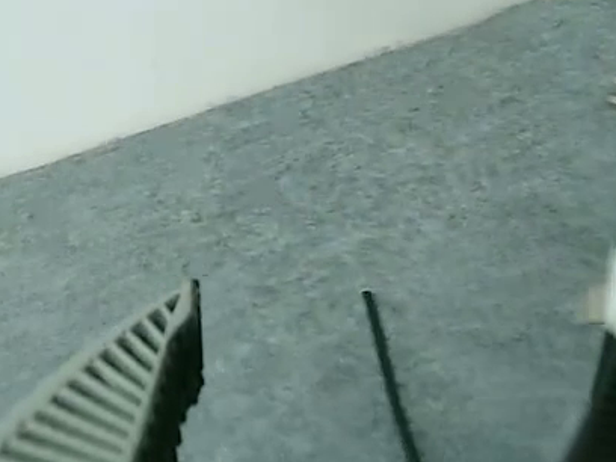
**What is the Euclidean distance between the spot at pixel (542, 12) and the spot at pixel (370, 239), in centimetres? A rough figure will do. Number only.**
25

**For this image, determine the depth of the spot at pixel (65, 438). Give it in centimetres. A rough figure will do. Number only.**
9

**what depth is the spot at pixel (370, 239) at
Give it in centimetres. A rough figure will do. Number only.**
35

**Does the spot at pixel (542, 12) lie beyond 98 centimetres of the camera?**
No

